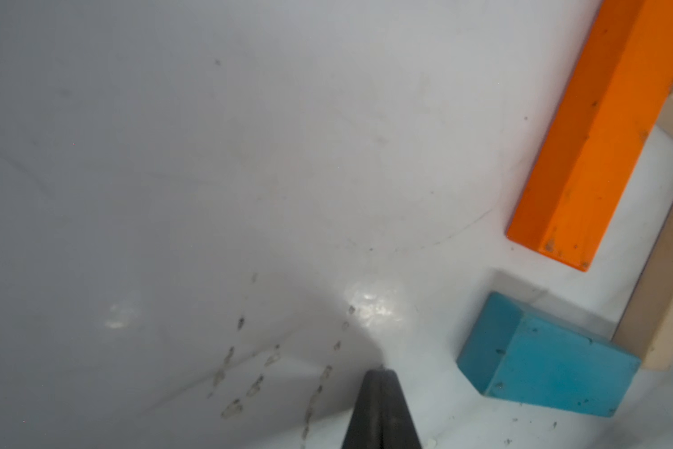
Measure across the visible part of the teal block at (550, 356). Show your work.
Physical size ~ 3.0 cm
Edge pixels: (530, 403), (566, 322)
Size in the image = sqrt((566 - 530)**2 + (403 - 322)**2) = 89 px
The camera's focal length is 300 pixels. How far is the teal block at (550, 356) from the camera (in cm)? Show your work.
Distance from the camera = focal length * physical size / size in the image = 300 * 3.0 / 89 = 10.1 cm
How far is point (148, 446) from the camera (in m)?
0.075
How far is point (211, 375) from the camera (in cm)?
7.6
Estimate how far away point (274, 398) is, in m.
0.085
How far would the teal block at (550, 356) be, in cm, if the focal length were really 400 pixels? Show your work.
Distance from the camera = focal length * physical size / size in the image = 400 * 3.0 / 89 = 13.5 cm
